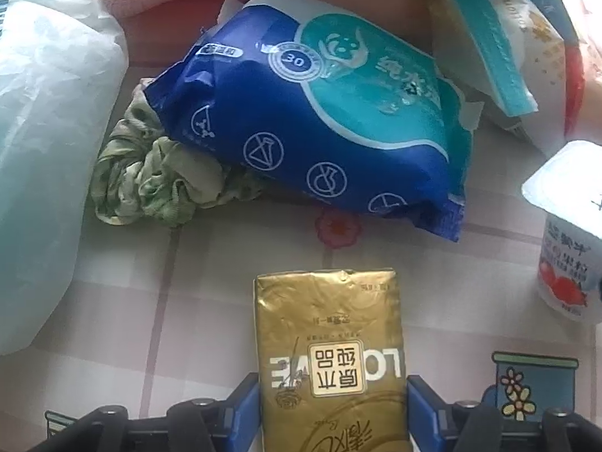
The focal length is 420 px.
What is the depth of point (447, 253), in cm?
20.1
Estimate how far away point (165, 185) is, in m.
0.169
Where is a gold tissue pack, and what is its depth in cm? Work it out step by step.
Position in the image: (332, 369)
Edge pixels: (259, 376), (404, 364)
Apparent size = √((404 − 259)² + (376 − 364)²) = 145 px
True size ≈ 5.1 cm
Depth = focal length × true size ÷ apparent size = 420 × 5.1 ÷ 145 = 14.8 cm
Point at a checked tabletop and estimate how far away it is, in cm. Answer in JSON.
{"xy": [487, 308], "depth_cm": 19.7}
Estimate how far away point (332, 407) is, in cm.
14.0
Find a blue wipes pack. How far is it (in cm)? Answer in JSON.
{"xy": [329, 116], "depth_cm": 14.9}
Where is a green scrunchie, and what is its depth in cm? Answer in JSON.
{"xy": [156, 179], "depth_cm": 16.7}
